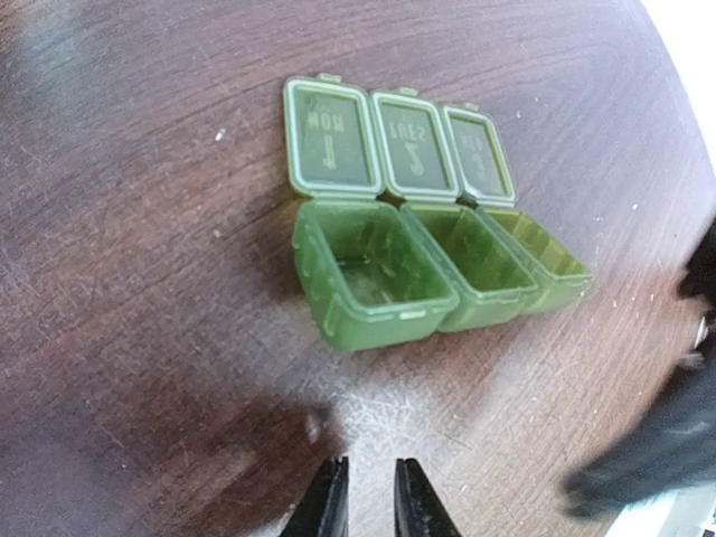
does the camera sit more than 30 centimeters from pixel [603, 160]
Answer:
no
Along the viewing direction, how far away is pixel [515, 39]?
Answer:
roughly 16.0 centimeters
Is pixel [189, 73] or pixel [591, 495] the nearer one?
Answer:
pixel [591, 495]
